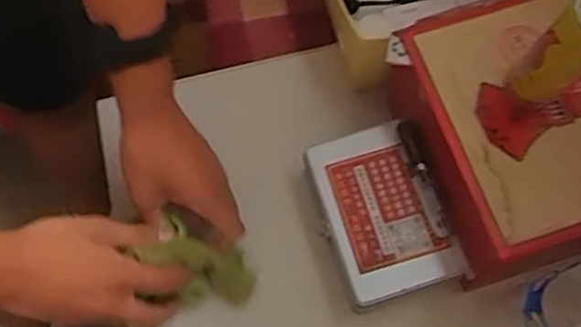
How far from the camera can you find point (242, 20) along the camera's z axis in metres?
0.701

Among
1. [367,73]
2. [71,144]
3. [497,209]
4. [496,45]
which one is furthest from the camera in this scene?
[71,144]

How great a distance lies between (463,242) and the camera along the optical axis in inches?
21.23

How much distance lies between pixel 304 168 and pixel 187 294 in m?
0.159

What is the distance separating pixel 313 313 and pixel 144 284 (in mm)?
163

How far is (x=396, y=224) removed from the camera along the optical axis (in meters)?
0.559

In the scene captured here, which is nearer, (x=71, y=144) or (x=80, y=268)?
(x=80, y=268)

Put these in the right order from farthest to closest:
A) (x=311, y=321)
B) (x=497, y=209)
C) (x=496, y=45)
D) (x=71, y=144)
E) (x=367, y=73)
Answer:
(x=71, y=144) → (x=367, y=73) → (x=311, y=321) → (x=496, y=45) → (x=497, y=209)

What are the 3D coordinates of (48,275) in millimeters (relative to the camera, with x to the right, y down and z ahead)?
(-171, 79, 467)

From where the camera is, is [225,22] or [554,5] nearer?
[554,5]

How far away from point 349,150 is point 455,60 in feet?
0.404

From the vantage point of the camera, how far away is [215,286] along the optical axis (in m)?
0.581

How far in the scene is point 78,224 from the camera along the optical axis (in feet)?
1.630

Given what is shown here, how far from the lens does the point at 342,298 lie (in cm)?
59.7

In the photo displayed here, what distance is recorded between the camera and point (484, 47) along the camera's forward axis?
53.1 centimetres

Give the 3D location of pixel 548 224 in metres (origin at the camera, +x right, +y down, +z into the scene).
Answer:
(0.183, 0.043, 0.471)

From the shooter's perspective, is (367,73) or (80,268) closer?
(80,268)

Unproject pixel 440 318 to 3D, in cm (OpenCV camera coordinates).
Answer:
(13.0, 13.4, 57.8)

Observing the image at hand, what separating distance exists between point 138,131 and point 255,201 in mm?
172

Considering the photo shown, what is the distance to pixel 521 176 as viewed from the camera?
1.602 feet

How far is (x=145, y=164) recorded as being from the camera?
50.5 cm

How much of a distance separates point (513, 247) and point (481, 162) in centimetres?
6.7

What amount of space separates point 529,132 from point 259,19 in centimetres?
31.9
